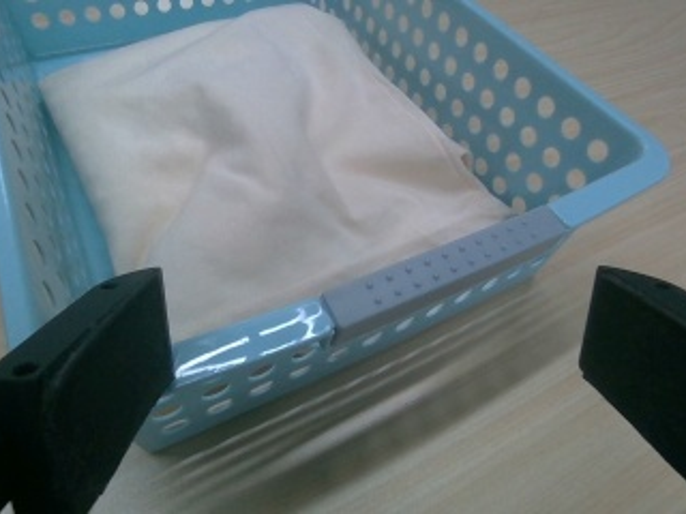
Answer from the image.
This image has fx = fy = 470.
Input: For this image, is the camera closer to the grey studded strip seen at x=442, y=270 or not, when compared with the basket seen at x=562, y=129? Reply YES or NO.
Output: YES
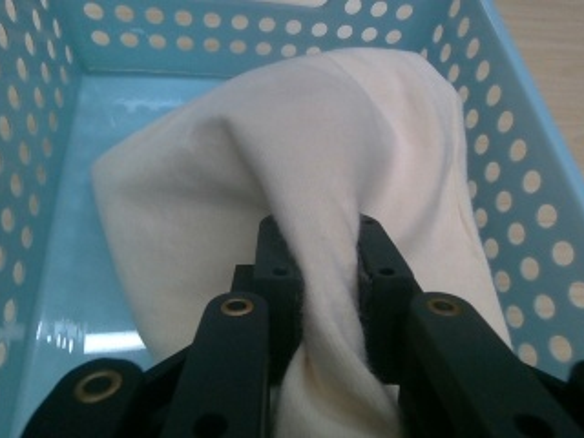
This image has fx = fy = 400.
Input: For this image, is the camera closer to the surface at x=260, y=327 or not, when compared with the surface at x=83, y=203? Reply YES or NO.
Output: YES
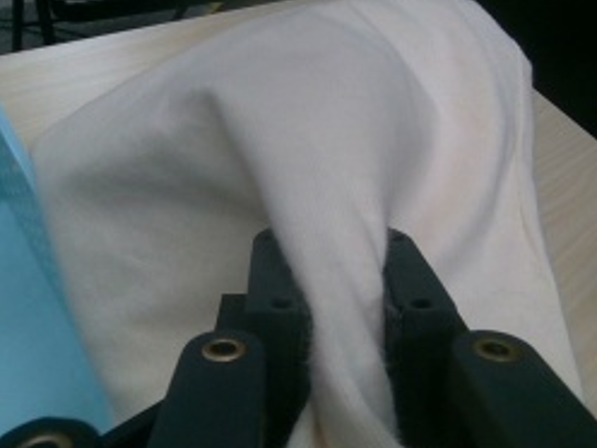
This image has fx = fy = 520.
Input: For this image, is the camera closer to the cloth seen at x=343, y=126 or not, when compared with the surface at x=58, y=169? Reply YES or NO.
Output: YES
